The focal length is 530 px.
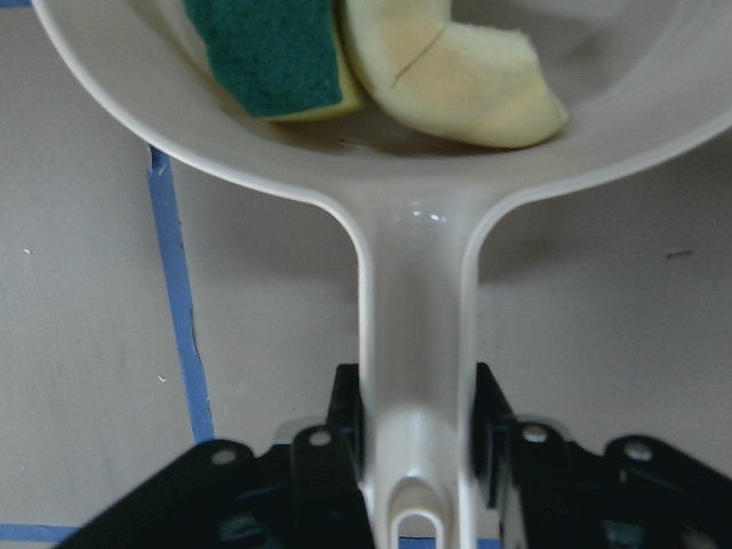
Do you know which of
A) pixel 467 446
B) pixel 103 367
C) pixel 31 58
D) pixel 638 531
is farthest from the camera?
pixel 103 367

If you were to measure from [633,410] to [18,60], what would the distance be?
0.902ft

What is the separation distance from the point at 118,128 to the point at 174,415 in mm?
119

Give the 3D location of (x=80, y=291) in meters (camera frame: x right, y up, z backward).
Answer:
(-0.120, -0.007, -0.218)

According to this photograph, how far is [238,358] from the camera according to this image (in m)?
0.218

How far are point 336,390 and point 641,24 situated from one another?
0.479 ft

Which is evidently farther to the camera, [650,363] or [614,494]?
[650,363]

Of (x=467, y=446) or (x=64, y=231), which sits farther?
(x=64, y=231)

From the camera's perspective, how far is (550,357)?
0.209 meters

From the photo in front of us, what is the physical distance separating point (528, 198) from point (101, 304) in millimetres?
176

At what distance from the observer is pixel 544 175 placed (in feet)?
0.454

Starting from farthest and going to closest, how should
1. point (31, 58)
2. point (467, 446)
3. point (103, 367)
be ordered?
point (103, 367)
point (31, 58)
point (467, 446)

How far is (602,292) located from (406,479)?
111 mm

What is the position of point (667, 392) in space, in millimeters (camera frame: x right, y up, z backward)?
(117, -47, -209)

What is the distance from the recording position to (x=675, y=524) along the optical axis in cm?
9.2

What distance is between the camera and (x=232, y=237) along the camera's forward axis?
20.8 cm

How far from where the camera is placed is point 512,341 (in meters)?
0.209

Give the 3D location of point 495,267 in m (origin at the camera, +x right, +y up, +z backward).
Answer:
(0.048, 0.002, -0.203)

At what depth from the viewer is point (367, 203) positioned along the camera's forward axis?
0.142m

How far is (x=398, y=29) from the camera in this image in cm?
14.1

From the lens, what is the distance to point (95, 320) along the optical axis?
220 mm

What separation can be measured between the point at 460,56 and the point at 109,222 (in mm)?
150

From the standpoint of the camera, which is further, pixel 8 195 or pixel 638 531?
pixel 8 195
